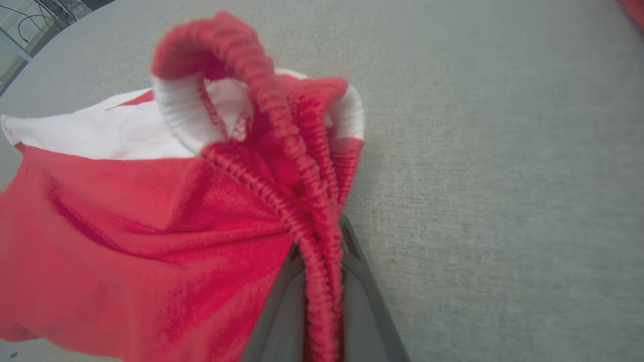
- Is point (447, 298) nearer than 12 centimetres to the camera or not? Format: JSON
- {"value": true}
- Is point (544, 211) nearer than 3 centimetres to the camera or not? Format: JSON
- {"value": false}
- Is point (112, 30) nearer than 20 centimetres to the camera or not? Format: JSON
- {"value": false}
